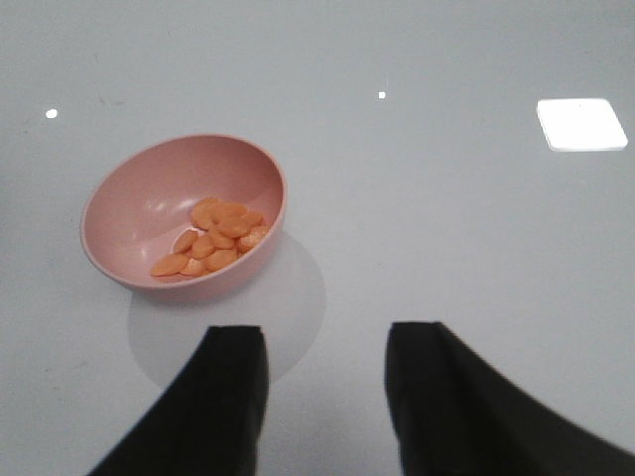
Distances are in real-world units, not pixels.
point-to-point distance point [27, 226]–point [377, 203] = 29 centimeters
point [377, 203] z distance from camera = 39 centimeters
point [589, 109] depth (from camera) = 44 centimeters
viewer distance to point [199, 33] = 58 centimeters
farther of point [27, 226] and point [426, 85] = point [426, 85]
measured depth of point [576, 196] = 38 centimeters
point [20, 81] camera depth = 55 centimeters
direct distance point [199, 33]–point [589, 109] = 43 centimeters
